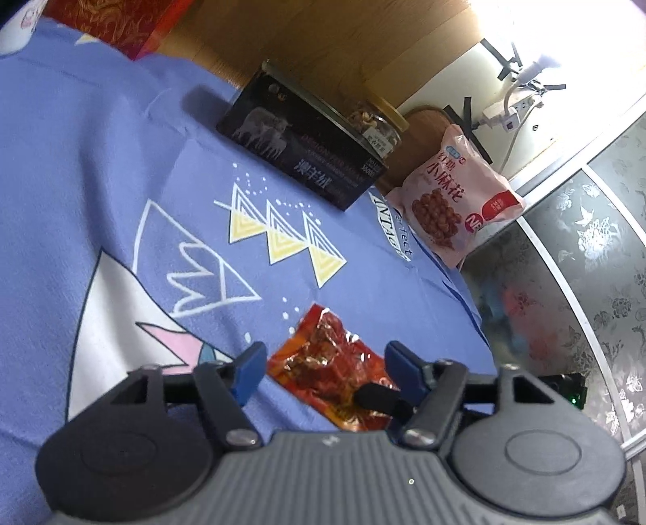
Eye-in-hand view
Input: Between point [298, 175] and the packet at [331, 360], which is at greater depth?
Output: Point [298, 175] is further away.
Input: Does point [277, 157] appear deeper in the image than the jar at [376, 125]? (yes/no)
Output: No
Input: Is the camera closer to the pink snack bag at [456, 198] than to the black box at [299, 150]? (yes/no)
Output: No
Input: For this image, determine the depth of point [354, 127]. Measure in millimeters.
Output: Looks like 446 mm.
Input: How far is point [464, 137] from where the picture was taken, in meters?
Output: Estimated at 0.54 m.
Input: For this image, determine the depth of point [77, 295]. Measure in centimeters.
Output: Around 10 cm.
